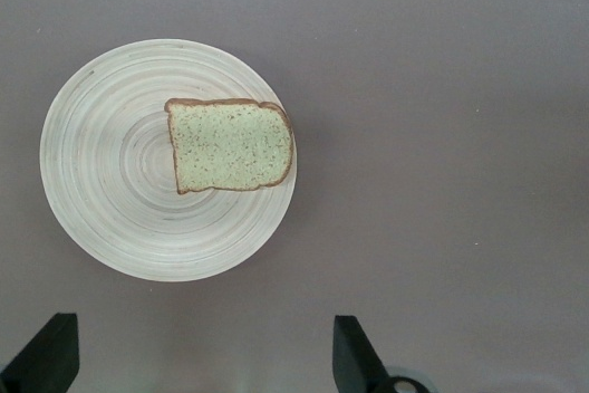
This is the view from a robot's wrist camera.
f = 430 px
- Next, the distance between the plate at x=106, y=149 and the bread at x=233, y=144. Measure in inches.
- roughly 6.1 inches
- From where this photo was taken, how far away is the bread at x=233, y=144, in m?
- Approximately 0.501 metres.
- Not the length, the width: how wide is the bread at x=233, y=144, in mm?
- I'd say 141 millimetres.
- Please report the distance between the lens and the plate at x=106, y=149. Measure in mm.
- It's roughly 523 millimetres from the lens.
